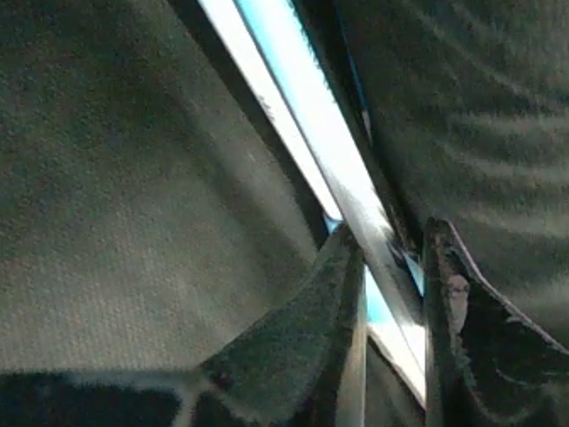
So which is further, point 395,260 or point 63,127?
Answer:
point 63,127
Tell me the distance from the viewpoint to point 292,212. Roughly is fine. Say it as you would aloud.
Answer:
twenty-one centimetres
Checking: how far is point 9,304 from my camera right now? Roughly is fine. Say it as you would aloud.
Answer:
sixteen centimetres
